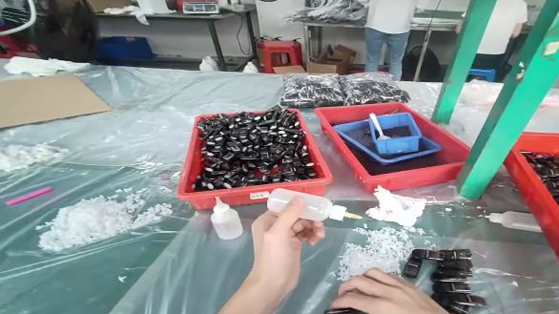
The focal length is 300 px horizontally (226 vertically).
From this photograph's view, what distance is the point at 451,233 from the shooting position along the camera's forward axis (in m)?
0.416

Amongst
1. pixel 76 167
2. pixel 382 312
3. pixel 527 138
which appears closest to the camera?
pixel 382 312

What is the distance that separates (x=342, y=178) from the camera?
0.583 m

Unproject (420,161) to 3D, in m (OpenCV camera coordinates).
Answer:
(0.309, 0.014, 0.606)

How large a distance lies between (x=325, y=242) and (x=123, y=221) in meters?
0.330

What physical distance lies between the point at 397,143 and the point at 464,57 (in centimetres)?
27.9

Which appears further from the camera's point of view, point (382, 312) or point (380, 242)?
point (380, 242)

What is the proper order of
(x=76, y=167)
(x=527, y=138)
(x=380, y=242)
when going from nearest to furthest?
1. (x=380, y=242)
2. (x=527, y=138)
3. (x=76, y=167)

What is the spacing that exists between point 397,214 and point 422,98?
2.154ft

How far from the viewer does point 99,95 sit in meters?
1.116

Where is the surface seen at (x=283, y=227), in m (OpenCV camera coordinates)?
(0.006, 0.093, 0.291)

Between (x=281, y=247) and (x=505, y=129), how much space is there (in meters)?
0.356

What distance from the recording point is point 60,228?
0.530m

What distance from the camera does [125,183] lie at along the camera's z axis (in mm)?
638

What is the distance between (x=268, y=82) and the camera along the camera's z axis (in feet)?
3.825

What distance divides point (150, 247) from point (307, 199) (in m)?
0.290

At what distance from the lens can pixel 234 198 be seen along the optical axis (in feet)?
1.786

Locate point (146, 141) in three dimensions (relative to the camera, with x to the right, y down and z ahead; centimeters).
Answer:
(-30.5, -4.1, 79.4)

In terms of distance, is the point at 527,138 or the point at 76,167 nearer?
the point at 527,138

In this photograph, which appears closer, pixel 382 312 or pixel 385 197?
pixel 382 312

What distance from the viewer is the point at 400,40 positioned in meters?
2.383

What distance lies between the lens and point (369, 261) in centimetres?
38.4

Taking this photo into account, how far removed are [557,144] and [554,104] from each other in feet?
1.333
